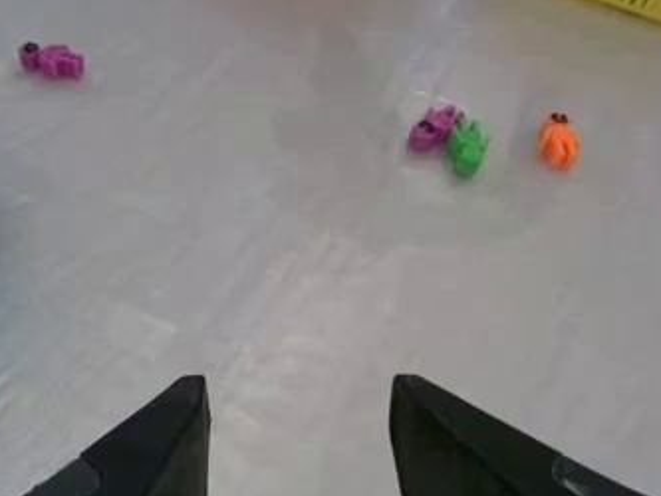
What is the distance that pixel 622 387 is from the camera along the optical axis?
0.254 meters

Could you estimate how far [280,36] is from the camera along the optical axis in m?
0.386

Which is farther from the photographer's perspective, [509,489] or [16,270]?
[16,270]

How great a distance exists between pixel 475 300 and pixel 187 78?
7.47 inches

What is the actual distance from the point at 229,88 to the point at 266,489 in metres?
0.219

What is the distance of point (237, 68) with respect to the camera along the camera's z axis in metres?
0.357

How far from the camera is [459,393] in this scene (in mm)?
238

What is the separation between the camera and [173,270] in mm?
252

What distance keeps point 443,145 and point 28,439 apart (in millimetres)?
238

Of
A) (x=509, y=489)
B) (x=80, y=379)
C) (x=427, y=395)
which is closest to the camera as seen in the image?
(x=509, y=489)

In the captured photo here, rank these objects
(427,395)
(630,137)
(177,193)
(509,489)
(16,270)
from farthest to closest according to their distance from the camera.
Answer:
(630,137) → (177,193) → (16,270) → (427,395) → (509,489)

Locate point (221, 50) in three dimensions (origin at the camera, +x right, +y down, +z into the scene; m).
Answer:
(-0.063, -0.111, 0.367)

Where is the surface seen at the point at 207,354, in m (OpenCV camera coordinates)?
(-0.045, 0.039, 0.229)

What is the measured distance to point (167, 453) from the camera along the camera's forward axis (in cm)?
7.3

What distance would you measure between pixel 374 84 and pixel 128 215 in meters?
0.166

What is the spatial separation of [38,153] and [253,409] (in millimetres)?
161

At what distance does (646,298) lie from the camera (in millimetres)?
289

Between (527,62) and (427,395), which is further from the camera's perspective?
(527,62)

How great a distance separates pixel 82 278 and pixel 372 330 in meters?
0.114

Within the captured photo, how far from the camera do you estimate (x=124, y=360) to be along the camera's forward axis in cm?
22.0

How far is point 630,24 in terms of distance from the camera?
0.459 metres

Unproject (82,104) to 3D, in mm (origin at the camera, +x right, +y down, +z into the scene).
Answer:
(-125, -72, 314)

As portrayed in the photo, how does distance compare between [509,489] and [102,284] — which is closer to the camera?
[509,489]
